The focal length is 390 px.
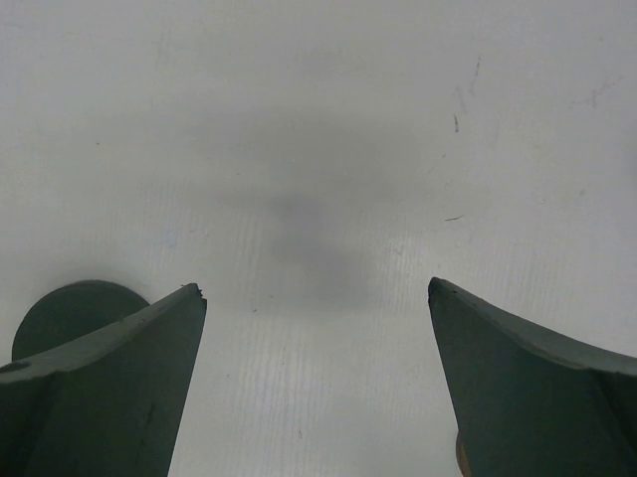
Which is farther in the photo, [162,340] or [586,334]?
[586,334]

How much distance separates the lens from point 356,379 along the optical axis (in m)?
0.29

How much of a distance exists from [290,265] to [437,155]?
5.25 inches

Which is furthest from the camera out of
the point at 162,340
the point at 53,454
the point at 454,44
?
the point at 454,44

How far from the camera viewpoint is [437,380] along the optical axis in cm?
29.1

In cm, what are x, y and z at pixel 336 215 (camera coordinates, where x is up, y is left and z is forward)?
(2.1, -1.2, 28.3)

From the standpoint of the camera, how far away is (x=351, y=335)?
0.948ft

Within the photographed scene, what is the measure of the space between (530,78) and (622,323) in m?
0.19

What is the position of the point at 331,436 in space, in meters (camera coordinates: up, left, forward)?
(-0.147, -0.009, 0.295)

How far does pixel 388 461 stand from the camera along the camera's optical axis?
29.6 cm

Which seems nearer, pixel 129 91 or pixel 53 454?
pixel 53 454

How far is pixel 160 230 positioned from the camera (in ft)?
0.93

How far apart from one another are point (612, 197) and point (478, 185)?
99 mm

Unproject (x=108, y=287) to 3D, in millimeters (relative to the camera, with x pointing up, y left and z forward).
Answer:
(-32, 153, 280)

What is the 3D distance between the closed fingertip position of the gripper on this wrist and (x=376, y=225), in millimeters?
144

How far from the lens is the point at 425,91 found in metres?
0.28

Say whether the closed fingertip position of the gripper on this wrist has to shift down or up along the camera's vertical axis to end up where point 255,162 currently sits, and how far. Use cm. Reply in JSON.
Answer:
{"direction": "up", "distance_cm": 7.6}

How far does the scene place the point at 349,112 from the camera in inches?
10.92

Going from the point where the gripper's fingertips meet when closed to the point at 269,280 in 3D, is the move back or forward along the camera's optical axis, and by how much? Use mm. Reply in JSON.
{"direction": "forward", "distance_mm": 137}

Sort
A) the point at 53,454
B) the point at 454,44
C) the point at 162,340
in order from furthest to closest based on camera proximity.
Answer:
1. the point at 454,44
2. the point at 162,340
3. the point at 53,454

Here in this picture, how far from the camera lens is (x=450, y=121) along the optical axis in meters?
0.28

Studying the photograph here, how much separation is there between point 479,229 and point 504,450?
21.4 cm

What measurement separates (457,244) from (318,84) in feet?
0.50

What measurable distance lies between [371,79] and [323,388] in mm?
229

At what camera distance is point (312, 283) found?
28.6 cm

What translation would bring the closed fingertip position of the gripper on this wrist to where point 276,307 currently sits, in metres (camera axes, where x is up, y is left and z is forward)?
(-0.030, 0.031, 0.138)
